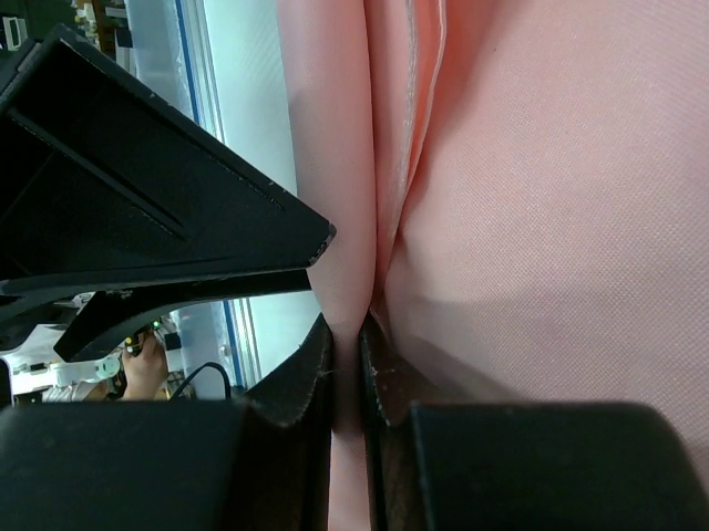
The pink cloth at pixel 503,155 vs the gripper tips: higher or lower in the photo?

The pink cloth at pixel 503,155 is higher in the photo.

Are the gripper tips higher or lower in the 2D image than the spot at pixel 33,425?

In the 2D image, the gripper tips appear higher than the spot at pixel 33,425.

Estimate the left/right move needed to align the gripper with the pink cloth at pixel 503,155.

That's 3.4 centimeters right.

